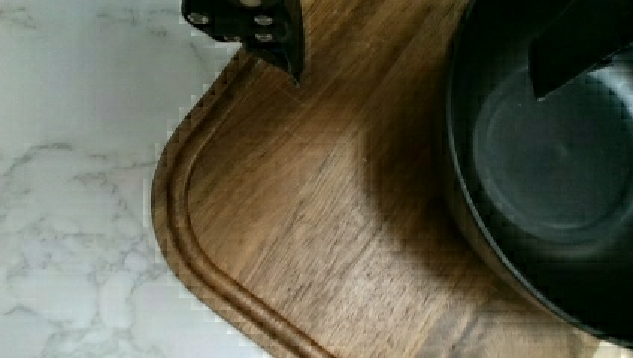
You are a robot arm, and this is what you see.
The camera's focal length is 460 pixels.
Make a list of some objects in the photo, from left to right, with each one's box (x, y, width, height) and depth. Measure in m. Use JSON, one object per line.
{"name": "wooden cutting board", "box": [152, 0, 447, 358], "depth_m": 0.218}
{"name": "black pot", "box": [437, 0, 196, 348], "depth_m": 0.229}

